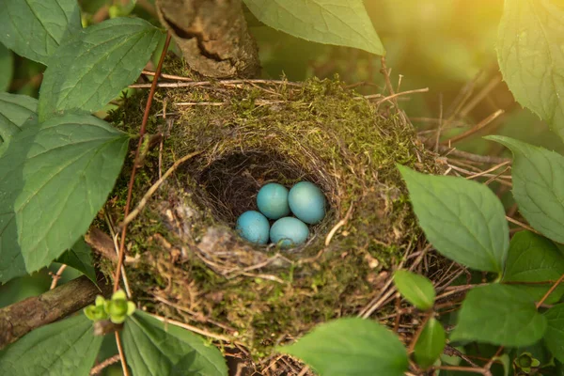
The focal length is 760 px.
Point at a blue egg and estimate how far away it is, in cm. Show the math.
Position in the image: (306, 202)
Edge pixels: (296, 184), (319, 221)
Apparent span = √((319 − 296)² + (221 − 184)²) = 44 px
Real span ≈ 2.5 cm
Distance = focal length × real span / apparent span = 760 × 2.5 / 44 = 43.2 cm
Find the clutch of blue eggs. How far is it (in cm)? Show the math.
Position in the image: (282, 214)
Edge pixels: (239, 233), (324, 196)
Apparent span = √((324 − 239)² + (233 − 196)²) = 93 px
Real span ≈ 5.4 cm
Distance = focal length × real span / apparent span = 760 × 5.4 / 93 = 44.1 cm
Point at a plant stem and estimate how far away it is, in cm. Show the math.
Position in the image: (134, 165)
Edge pixels: (114, 291), (168, 32)
Apparent span = √((168 − 114)² + (291 − 32)²) = 265 px
Real span ≈ 13.6 cm
Distance = focal length × real span / apparent span = 760 × 13.6 / 265 = 39.0 cm
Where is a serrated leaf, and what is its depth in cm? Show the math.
Position in the image: (96, 66)
Edge pixels: (38, 109), (152, 25)
Apparent span = √((152 − 38)² + (109 − 25)²) = 142 px
Real span ≈ 7.0 cm
Distance = focal length × real span / apparent span = 760 × 7.0 / 142 = 37.5 cm
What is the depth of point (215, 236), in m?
0.379
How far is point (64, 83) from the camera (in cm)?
37.1
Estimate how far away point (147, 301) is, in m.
0.360
